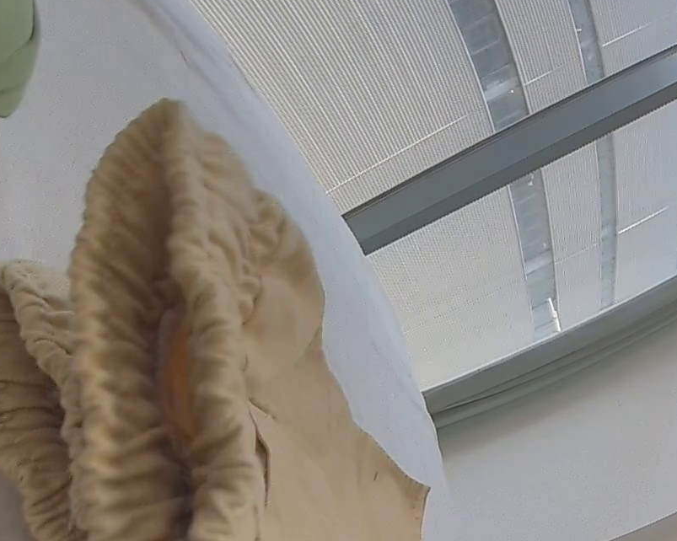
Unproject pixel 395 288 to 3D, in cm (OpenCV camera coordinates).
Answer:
(22.1, 6.7, 176.4)

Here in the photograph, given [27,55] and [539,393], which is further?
[539,393]

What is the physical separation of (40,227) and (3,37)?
0.07m

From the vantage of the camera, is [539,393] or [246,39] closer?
[246,39]

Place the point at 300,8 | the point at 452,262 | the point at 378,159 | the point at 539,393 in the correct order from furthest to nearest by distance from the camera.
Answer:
1. the point at 539,393
2. the point at 452,262
3. the point at 378,159
4. the point at 300,8

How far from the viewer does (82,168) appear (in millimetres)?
159

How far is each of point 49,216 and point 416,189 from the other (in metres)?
1.49

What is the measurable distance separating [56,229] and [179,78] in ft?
0.99

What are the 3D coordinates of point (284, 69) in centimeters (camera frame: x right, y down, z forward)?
(-12.2, -56.8, 121.9)

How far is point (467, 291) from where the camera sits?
1.87m

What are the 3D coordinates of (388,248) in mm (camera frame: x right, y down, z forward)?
(174, -79, 1610)

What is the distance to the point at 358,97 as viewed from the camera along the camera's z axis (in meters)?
1.34

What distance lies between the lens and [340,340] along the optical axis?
1.616 ft

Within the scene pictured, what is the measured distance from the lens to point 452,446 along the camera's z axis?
78.96 inches

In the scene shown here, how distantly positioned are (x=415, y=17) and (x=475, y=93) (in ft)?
1.06

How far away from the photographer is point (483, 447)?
196.3 centimetres

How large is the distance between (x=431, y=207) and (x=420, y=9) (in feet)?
1.93

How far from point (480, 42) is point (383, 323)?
905 mm

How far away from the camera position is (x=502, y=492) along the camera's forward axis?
182.3cm

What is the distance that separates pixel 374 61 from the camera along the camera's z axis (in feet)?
4.18

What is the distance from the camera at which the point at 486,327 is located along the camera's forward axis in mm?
2050

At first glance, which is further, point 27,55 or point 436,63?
point 436,63

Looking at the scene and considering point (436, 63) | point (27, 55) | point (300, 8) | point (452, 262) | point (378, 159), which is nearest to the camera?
point (27, 55)
